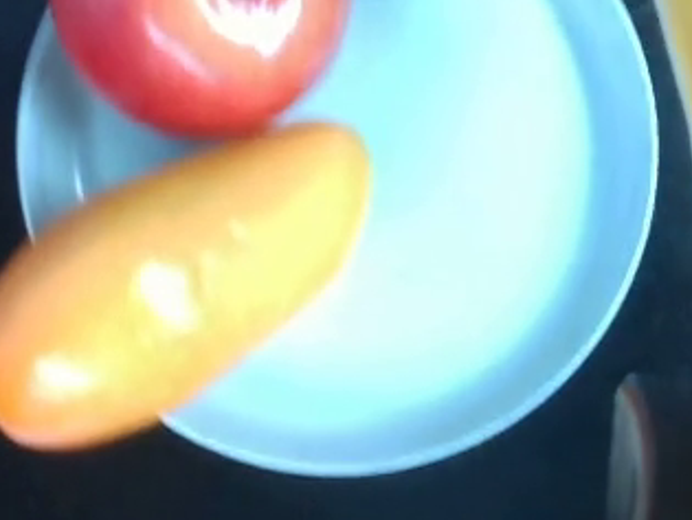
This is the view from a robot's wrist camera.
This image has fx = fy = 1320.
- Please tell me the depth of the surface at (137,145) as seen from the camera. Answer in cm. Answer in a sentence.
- The surface at (137,145) sits about 41.1 cm away.
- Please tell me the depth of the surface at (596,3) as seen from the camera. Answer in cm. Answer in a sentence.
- Its depth is about 38.8 cm.
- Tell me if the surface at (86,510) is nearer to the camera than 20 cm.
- No
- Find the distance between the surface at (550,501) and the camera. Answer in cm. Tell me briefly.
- Approximately 39.4 cm.
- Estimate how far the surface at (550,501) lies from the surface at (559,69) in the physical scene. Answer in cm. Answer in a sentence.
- It comes to 12.9 cm.
